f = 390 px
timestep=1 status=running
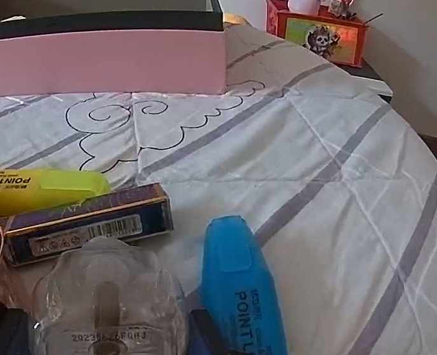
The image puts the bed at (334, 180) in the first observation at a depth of 20.2 cm.
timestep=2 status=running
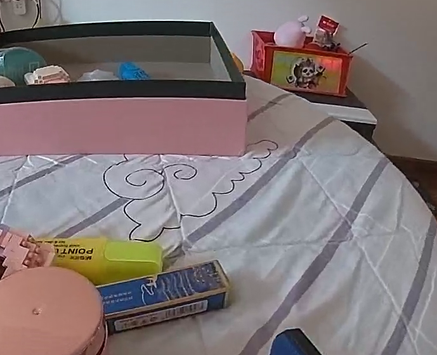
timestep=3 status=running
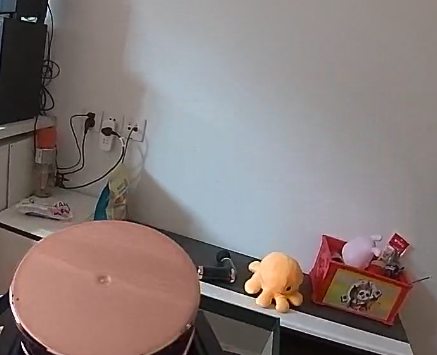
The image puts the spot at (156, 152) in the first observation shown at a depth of 21.0 cm.
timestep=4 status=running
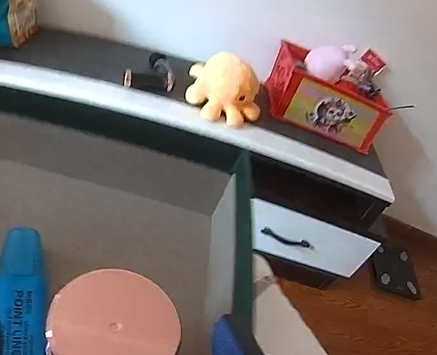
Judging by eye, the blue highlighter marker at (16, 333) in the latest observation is 13.8 cm from the camera.
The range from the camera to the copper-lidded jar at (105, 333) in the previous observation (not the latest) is 7.3 cm.
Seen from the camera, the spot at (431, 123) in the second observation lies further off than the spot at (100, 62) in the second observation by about 123.2 cm.
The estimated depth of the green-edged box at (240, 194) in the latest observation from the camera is 20.1 cm.
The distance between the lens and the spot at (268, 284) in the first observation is 12.2 cm.
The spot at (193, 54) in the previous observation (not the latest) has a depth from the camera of 134.7 cm.
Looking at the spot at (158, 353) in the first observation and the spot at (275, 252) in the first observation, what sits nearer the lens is the spot at (158, 353) in the first observation.
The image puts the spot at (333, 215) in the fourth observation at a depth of 106.3 cm.
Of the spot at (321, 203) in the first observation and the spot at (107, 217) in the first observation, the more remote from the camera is the spot at (321, 203) in the first observation.
